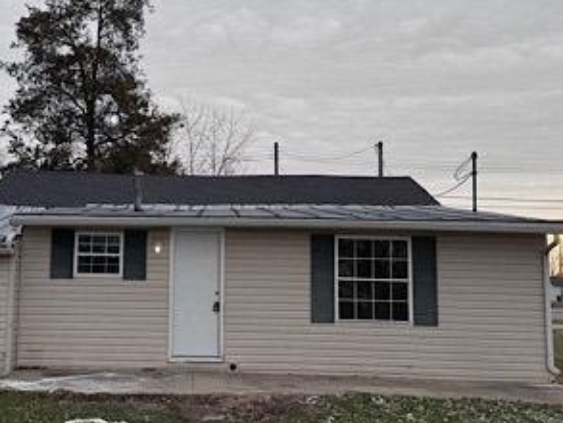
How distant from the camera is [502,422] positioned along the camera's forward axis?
934cm

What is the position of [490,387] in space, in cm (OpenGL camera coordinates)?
(301, -255, -1214)

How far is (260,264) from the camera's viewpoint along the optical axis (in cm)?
1255

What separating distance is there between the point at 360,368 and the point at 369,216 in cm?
233

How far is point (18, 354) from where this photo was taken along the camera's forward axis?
40.0 ft

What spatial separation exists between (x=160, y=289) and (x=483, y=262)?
5.00m

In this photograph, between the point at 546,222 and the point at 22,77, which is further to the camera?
the point at 22,77

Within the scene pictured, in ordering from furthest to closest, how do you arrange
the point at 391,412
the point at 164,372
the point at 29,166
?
the point at 29,166, the point at 164,372, the point at 391,412

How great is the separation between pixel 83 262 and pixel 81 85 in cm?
1903

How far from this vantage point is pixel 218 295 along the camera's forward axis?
1249 cm

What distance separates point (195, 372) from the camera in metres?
12.1

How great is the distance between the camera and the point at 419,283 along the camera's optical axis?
12.6 m

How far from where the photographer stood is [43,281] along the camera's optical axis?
12283 mm

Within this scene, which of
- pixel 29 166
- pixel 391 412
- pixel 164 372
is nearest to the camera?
pixel 391 412

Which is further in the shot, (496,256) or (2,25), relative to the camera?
(2,25)

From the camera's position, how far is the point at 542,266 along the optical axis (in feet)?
42.0

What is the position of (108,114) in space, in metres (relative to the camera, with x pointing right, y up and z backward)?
(-6.66, 3.74, -30.15)

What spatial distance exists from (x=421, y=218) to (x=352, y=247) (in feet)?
3.86

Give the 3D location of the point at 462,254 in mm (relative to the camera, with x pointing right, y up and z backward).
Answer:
(2751, -655, -12733)

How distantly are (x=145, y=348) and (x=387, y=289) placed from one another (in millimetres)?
3871

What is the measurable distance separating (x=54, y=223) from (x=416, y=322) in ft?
18.9

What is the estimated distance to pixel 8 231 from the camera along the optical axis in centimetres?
1219
